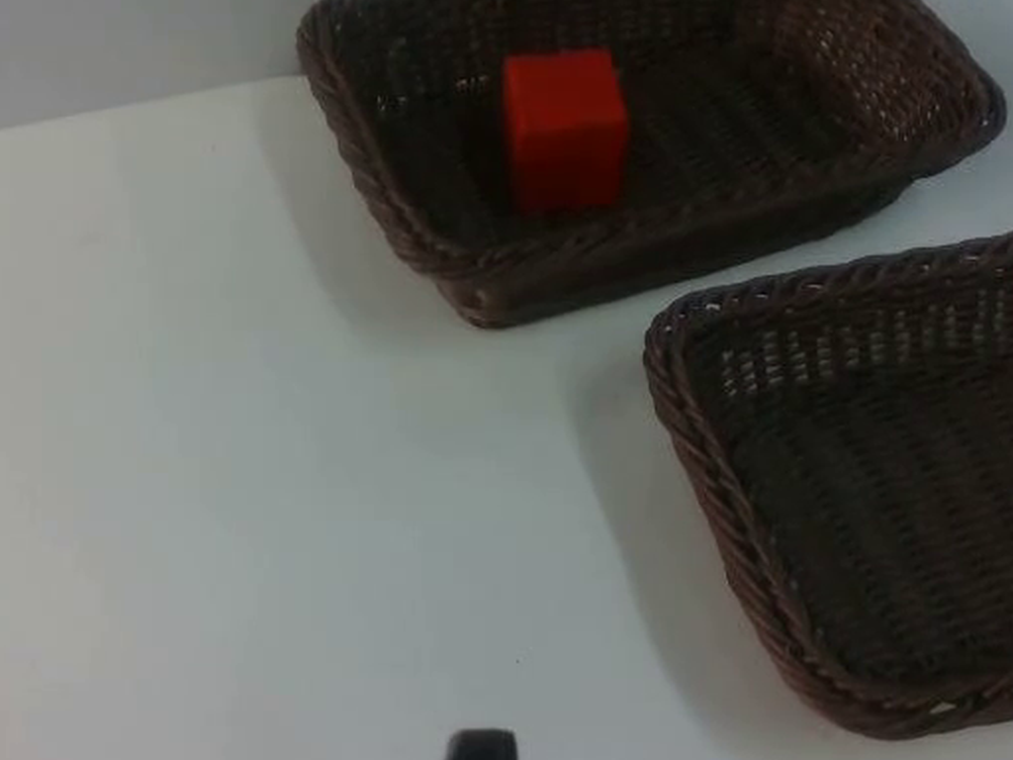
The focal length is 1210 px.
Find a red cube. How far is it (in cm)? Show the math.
Position in the image: (566, 109)
Edge pixels: (560, 54), (573, 207)
Apparent span = sqrt((573 - 560)^2 + (207 - 54)^2) = 154 px
Real span ≈ 6.8 cm
Depth = focal length * real span / apparent span = 1210 * 6.8 / 154 = 53.4 cm
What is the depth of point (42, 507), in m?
0.493
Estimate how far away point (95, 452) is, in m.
0.509
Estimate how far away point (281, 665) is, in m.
0.458
